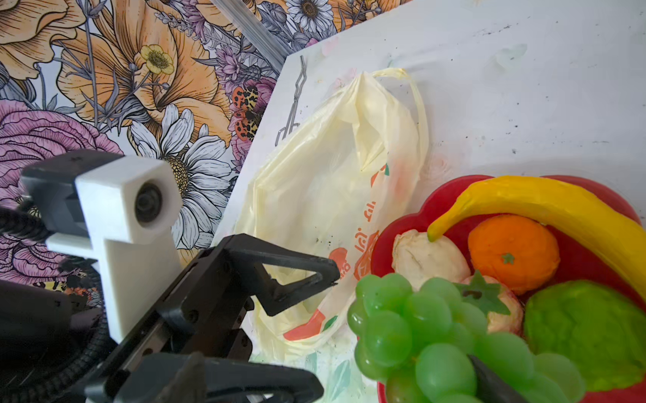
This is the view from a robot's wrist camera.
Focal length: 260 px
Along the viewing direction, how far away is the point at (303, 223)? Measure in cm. Approx. 47.0 cm
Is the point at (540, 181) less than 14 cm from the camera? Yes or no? No
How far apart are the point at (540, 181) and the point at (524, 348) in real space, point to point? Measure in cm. Approx. 16.0 cm
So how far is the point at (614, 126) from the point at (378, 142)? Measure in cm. Approx. 25.2 cm
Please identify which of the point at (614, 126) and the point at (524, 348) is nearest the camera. The point at (524, 348)
